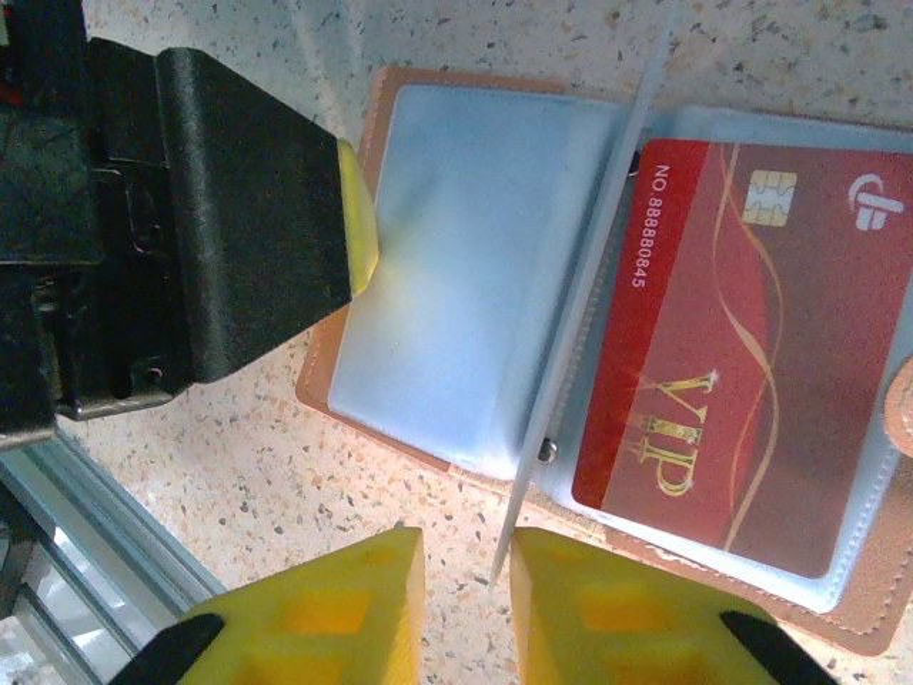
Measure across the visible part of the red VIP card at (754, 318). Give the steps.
Physical size ≈ 8.6 cm
Edges: (706, 544), (790, 149)
Apparent size = √((790 - 706)² + (544 - 149)²) = 404 px
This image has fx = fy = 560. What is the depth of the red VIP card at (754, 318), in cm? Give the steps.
Distance from the camera = focal length · physical size / apparent size = 560 · 8.6 / 404 = 11.9 cm
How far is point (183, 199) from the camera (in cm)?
9.8
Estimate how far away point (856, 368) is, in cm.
10.9
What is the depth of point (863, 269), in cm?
10.9
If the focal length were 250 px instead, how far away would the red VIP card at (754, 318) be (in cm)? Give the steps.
Distance from the camera = focal length · physical size / apparent size = 250 · 8.6 / 404 = 5.3 cm
